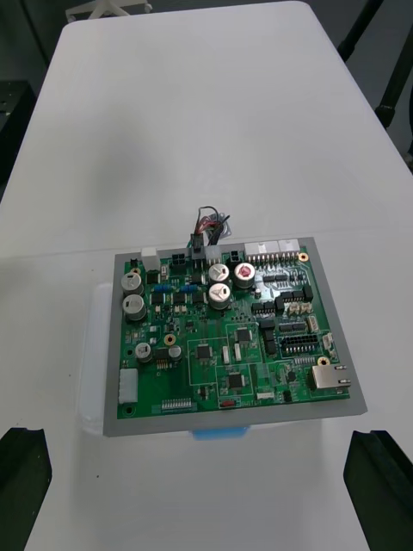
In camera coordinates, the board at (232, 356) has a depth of 26.8 cm.
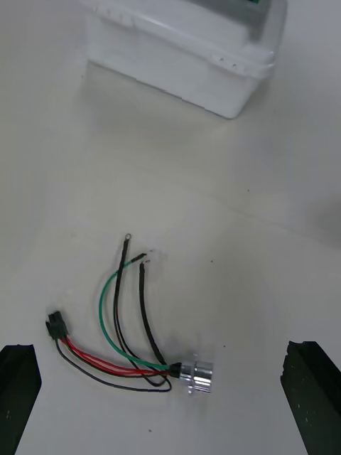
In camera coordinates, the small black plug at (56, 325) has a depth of 26.6 cm.
